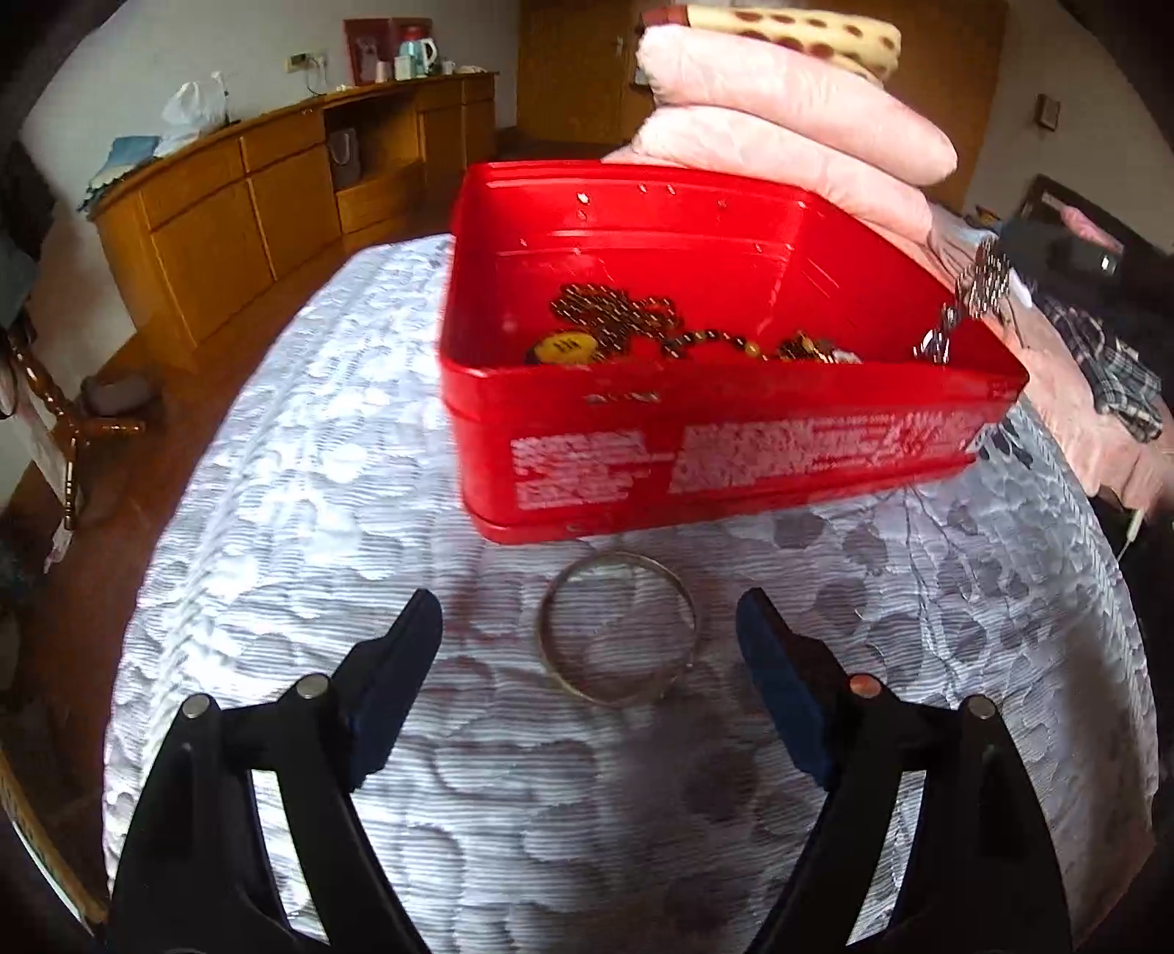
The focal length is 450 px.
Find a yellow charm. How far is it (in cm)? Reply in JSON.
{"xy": [569, 347], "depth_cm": 19.7}
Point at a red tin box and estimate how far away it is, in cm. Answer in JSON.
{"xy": [661, 434], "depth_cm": 11.3}
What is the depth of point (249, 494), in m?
0.147
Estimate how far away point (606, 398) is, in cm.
10.1
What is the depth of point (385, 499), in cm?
15.2
